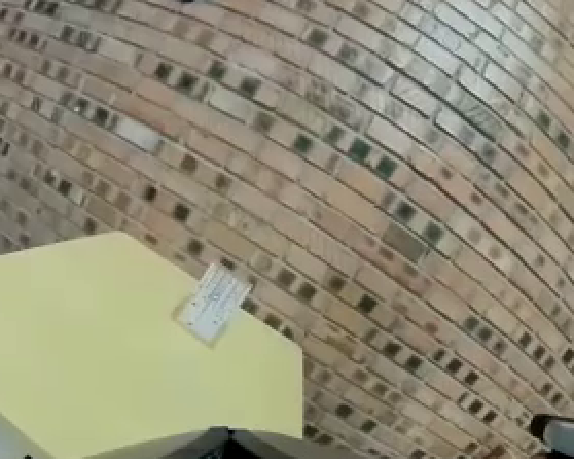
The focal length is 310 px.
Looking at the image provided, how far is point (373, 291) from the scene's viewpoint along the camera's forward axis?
30.91 inches

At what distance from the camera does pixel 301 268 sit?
784mm

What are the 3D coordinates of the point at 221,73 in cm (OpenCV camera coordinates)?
(-15.1, -39.3, 73.8)

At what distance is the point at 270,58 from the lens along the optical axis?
2.402ft

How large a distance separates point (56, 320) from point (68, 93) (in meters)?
0.727

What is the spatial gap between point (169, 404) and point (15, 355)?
0.711 ft

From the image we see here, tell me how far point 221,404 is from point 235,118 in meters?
0.637

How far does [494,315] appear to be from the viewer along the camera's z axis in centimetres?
78.2

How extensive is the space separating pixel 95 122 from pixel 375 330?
95.3cm

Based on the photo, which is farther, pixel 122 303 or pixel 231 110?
pixel 231 110

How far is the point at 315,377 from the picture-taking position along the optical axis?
814 millimetres

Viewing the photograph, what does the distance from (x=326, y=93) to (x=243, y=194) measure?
0.312 m

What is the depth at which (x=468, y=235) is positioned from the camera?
0.763m

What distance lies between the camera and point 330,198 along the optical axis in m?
0.765

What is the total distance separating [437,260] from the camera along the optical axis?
77.2cm

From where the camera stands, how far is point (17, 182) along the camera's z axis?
0.777 meters

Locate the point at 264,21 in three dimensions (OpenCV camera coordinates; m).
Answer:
(-0.039, -0.518, 0.722)

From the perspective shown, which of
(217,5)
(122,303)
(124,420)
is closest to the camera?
(124,420)

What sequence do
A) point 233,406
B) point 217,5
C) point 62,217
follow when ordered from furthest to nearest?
point 62,217
point 217,5
point 233,406

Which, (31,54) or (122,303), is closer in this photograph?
(122,303)

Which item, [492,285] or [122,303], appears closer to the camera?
[122,303]

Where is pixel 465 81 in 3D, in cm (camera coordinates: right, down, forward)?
(44.6, -37.1, 72.4)

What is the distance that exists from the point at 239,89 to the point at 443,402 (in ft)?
3.367
